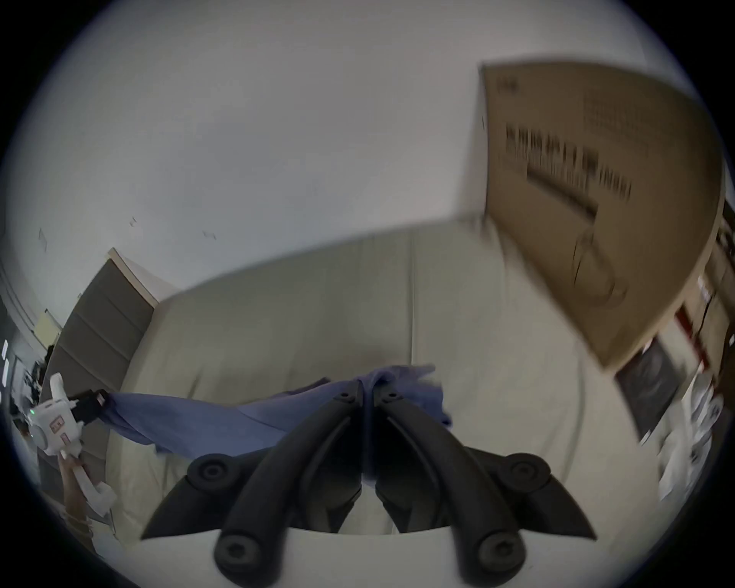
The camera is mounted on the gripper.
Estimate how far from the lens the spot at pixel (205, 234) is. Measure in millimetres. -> The camera is separated from the spot at pixel (205, 234) by 594 millimetres.
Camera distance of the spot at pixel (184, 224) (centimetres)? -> The z-distance from the camera to the spot at pixel (184, 224) is 54.8 centimetres.
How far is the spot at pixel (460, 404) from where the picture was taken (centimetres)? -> Relative to the camera, the spot at pixel (460, 404) sits at a depth of 26.8 centimetres.
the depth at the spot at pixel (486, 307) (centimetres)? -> From the viewpoint of this photo, the spot at pixel (486, 307) is 36.9 centimetres away.
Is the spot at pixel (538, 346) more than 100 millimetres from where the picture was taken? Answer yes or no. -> yes
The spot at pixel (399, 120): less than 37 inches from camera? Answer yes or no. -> yes
